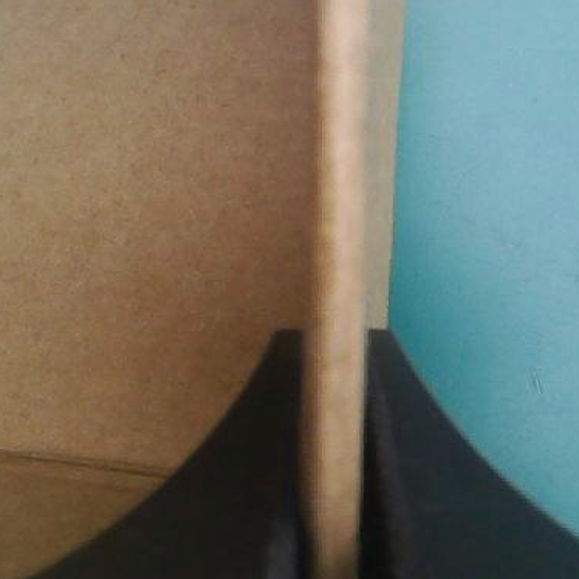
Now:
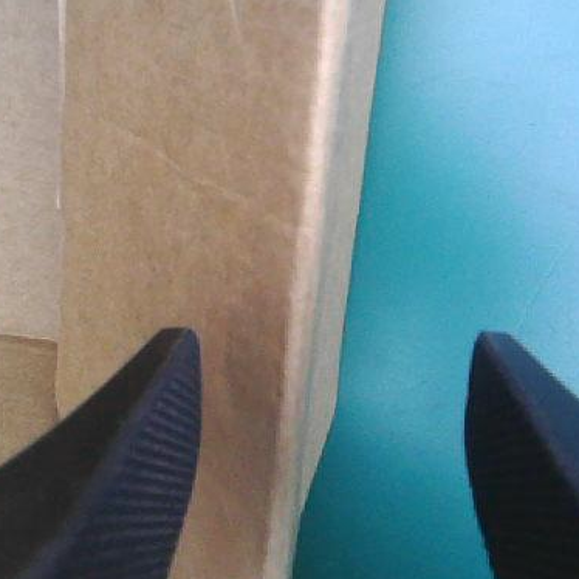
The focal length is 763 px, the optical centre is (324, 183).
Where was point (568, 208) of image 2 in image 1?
[492, 244]
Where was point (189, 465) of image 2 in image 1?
on the gripper
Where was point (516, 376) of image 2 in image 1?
on the gripper
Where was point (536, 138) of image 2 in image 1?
[463, 185]
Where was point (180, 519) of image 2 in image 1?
on the gripper
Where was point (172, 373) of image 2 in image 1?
on the gripper
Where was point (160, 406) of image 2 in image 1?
on the gripper
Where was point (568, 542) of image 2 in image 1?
on the gripper
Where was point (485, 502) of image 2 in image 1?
on the gripper
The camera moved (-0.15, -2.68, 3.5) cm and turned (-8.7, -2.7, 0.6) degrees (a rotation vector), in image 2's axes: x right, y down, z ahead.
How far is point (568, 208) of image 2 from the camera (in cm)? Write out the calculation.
Match in image 1: (492, 244)
Lens distortion: small
Corrected for the turn = (492, 244) rotated by (8.7, 2.7, -0.6) degrees = (530, 126)
Shift in y = 126 - 208 = -82 px
Pixels from centre = 126 - 183 = -57 px
Depth = (focal length * move down - pixels from centre * move ahead) / shift = (763 * (-2.68) - (-57) * 3.5) / (-82) = (-2044.84 - (-199.5)) / (-82) = -1845.34 / (-82) = 22.5 cm
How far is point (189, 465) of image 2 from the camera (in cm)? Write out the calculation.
Match in image 1: it moves with the camera, so can't triangulate
Depth by eye: about 11.4 cm
